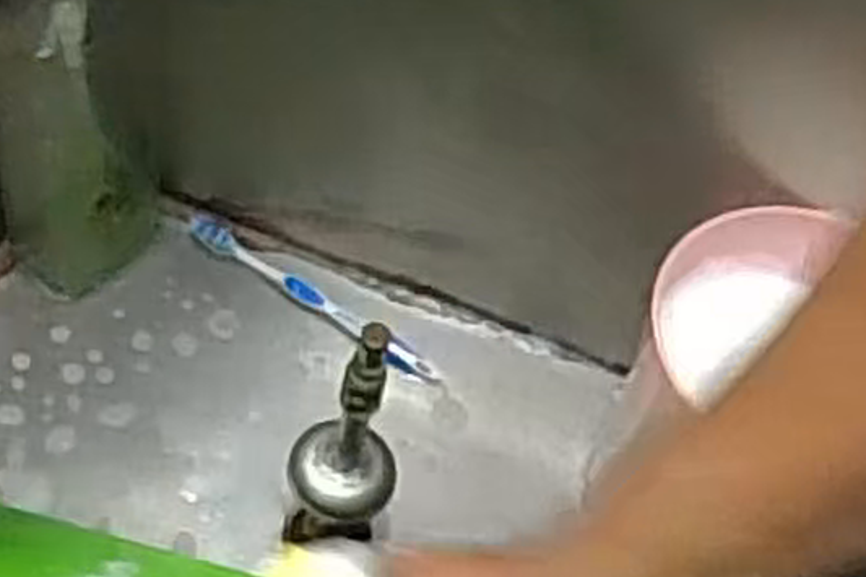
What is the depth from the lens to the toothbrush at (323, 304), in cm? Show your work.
Edges: (187, 219), (440, 382)
True size parallel to the image plane ≈ 18.8 cm
Size in pixels = √((440 − 187)² + (382 − 219)²) = 301 px
Focal length ≈ 1290 px
Depth = focal length × true size / size in pixels = 1290 × 18.8 / 301 = 80.6 cm
